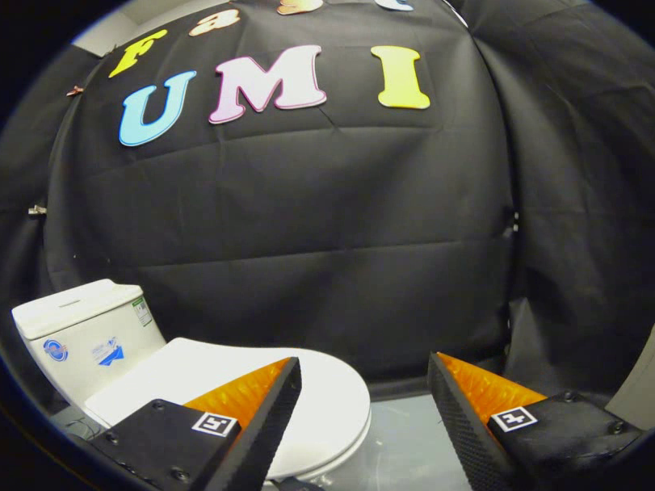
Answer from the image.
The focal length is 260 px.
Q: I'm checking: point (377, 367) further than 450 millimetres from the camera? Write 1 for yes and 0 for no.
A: 1
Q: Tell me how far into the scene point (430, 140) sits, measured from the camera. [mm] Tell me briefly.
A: Estimated at 671 millimetres.
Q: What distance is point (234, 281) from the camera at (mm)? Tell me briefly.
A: About 712 millimetres.
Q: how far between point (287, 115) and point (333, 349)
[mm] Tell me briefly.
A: Estimated: 801 millimetres.
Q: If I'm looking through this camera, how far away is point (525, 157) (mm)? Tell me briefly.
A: Depth: 587 millimetres.
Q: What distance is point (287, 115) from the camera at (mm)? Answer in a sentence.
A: It's roughly 669 millimetres from the lens.
